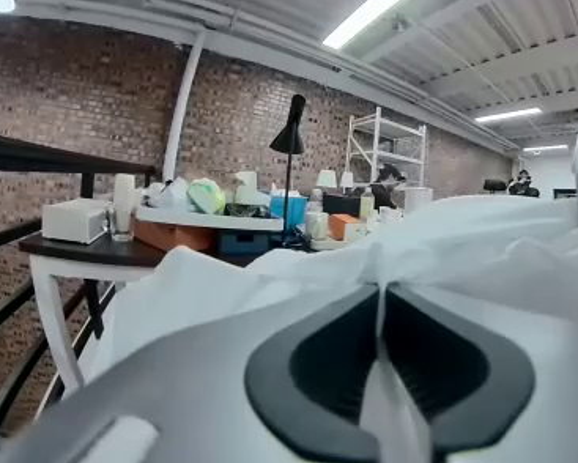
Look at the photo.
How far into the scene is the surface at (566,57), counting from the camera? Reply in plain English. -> Depth: 1.00 m.
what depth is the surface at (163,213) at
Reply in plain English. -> That's 0.60 m.
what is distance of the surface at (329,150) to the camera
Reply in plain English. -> The surface at (329,150) sits about 3.08 m away.
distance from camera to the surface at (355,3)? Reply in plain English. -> 1.73 m, roughly.
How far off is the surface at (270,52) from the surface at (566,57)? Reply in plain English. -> Roughly 3.83 m in a straight line.
